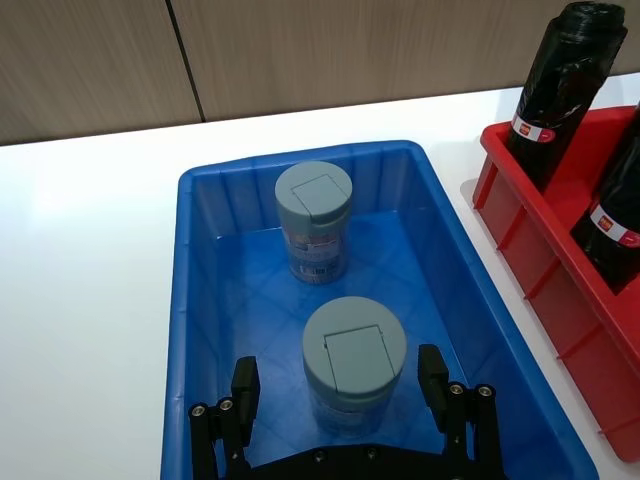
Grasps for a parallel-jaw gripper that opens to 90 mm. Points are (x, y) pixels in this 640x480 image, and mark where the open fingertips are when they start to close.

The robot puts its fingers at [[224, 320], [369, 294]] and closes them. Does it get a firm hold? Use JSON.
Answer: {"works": false, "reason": "slips"}

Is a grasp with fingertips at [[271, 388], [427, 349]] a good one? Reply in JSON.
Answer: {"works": true}

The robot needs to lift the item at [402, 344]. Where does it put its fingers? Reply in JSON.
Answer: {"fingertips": [[283, 354], [419, 379]]}

